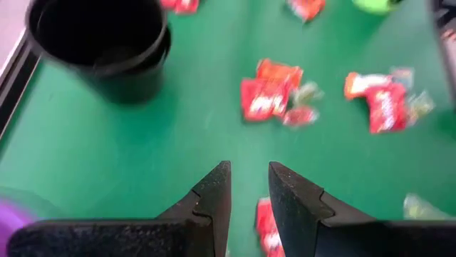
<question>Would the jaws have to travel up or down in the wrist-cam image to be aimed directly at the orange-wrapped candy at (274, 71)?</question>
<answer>up</answer>
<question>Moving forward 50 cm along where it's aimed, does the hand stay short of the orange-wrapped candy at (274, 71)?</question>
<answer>no</answer>
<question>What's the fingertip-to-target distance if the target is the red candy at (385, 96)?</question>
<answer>37.4 cm</answer>
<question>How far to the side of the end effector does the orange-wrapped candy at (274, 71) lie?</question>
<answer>right 6.1 cm</answer>
